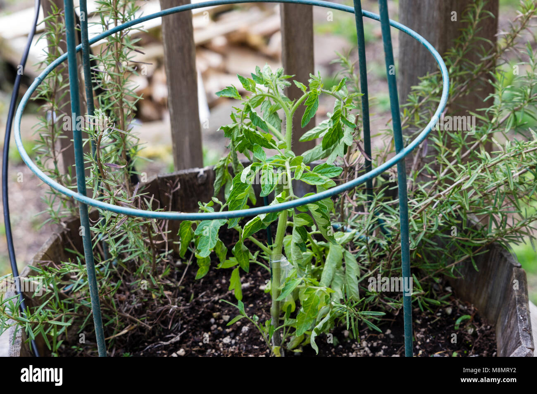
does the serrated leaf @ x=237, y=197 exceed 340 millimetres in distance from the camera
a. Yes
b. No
a. Yes
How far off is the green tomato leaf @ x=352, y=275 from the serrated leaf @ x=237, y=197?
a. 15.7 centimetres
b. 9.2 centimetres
a. 15.7 centimetres
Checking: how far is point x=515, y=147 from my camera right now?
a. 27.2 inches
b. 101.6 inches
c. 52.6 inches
a. 27.2 inches
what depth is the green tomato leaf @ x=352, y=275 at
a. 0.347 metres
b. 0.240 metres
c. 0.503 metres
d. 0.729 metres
d. 0.729 metres
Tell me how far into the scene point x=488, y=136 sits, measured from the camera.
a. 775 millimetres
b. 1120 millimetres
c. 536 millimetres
a. 775 millimetres
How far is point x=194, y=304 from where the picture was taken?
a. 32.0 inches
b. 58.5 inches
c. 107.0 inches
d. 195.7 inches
a. 32.0 inches
